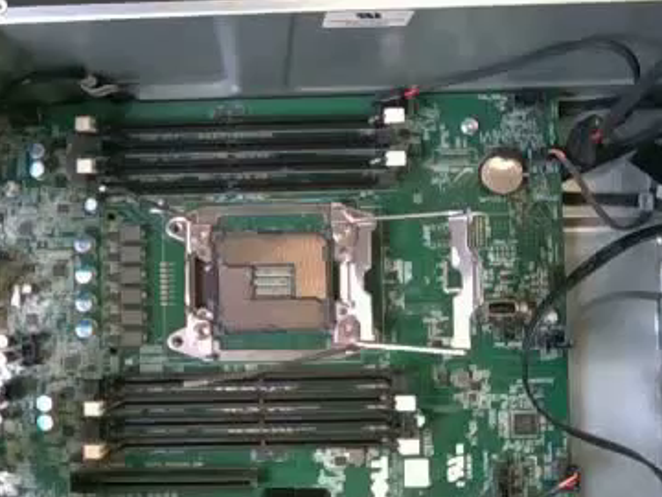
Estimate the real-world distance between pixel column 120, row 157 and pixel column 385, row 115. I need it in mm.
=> 131 mm
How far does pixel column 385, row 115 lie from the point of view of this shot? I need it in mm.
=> 349 mm
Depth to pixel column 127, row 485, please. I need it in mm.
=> 347 mm
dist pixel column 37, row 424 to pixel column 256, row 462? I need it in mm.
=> 109 mm
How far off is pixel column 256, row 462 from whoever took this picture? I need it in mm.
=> 355 mm
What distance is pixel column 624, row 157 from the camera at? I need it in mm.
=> 388 mm
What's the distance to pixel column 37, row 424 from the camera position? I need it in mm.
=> 338 mm
